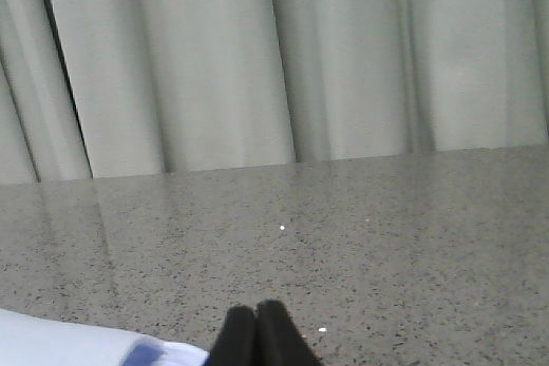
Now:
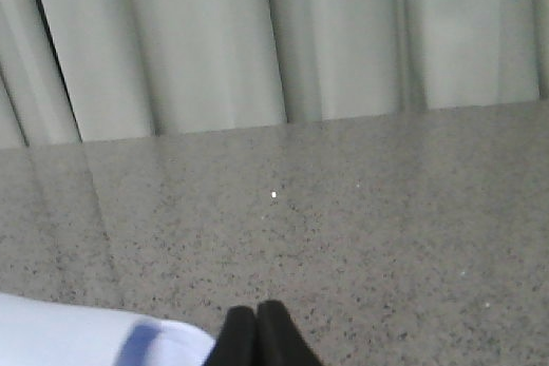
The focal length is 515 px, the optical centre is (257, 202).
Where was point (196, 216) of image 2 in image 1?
[203, 247]
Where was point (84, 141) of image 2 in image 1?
[95, 178]
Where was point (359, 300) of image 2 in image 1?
[369, 328]
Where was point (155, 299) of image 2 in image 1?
[159, 325]
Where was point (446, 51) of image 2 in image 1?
[453, 95]
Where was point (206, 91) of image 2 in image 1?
[217, 131]
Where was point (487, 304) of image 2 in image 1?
[503, 333]
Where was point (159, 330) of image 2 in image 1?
[161, 351]
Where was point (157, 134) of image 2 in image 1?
[168, 172]
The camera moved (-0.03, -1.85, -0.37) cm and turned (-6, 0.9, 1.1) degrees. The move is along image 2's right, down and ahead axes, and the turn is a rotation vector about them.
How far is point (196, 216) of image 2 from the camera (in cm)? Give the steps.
Same point in image 1: (203, 247)
Lens distortion: small
Without the rotation = (203, 247) rotated by (6, -0.9, -1.1) degrees = (195, 194)
Parallax in y = 194 − 216 = -22 px
Pixels from centre = 194 − 202 = -8 px
Depth = (focal length × move down − pixels from centre × move ahead) ÷ parallax = (515 × (-1.85) − (-8) × (-0.37)) ÷ (-22) = (-952.75 − 2.96) ÷ (-22) = -955.71 ÷ (-22) = 43.4 cm
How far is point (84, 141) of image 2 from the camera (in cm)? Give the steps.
Same point in image 1: (95, 178)
Lens distortion: small
Without the rotation = (95, 178) rotated by (6, -0.9, -1.1) degrees = (83, 126)
Parallax in y = 126 − 141 = -15 px
Pixels from centre = 126 − 202 = -76 px
Depth = (focal length × move down − pixels from centre × move ahead) ÷ parallax = (515 × (-1.85) − (-76) × (-0.37)) ÷ (-15) = (-952.75 − 28.12) ÷ (-15) = -980.87 ÷ (-15) = 65.4 cm
